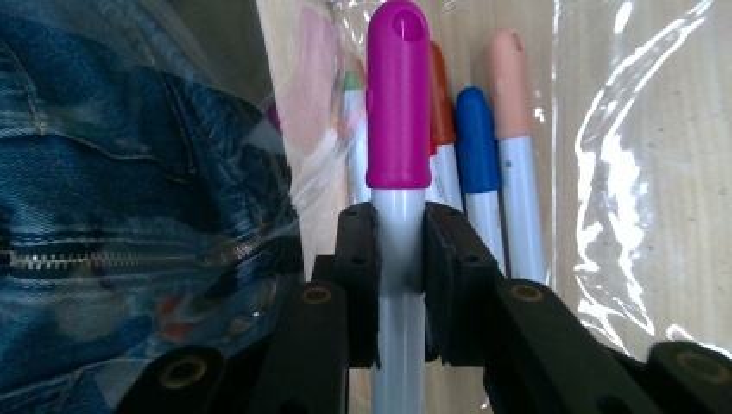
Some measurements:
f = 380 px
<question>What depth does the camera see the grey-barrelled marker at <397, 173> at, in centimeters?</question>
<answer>About 10.4 cm.</answer>
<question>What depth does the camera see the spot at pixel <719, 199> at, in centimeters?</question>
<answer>About 17.0 cm.</answer>
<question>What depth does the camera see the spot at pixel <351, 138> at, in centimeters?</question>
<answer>About 17.8 cm.</answer>
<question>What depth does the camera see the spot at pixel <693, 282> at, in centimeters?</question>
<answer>About 17.7 cm.</answer>
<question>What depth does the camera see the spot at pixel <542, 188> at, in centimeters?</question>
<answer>About 17.9 cm.</answer>
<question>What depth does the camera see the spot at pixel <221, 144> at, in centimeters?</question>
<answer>About 24.1 cm.</answer>
